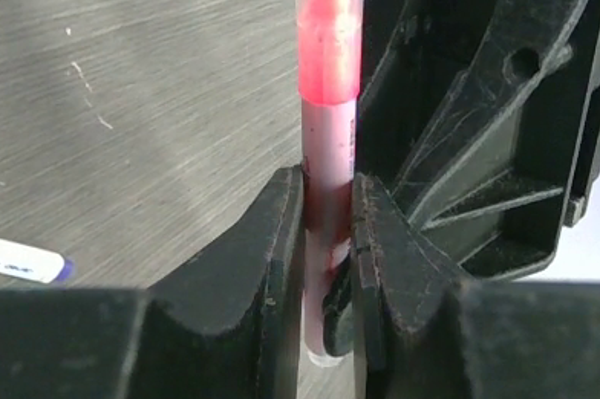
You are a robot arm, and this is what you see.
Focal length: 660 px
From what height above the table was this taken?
261 mm
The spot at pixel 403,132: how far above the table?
183 mm
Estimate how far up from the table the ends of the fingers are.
181 mm
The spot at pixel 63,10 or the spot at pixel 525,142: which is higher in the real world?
The spot at pixel 525,142
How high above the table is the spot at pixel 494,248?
194 mm
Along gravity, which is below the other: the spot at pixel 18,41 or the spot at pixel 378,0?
The spot at pixel 18,41
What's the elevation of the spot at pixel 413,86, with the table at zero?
190 mm
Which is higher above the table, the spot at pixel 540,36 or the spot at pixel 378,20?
The spot at pixel 540,36
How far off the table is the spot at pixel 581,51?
236 mm
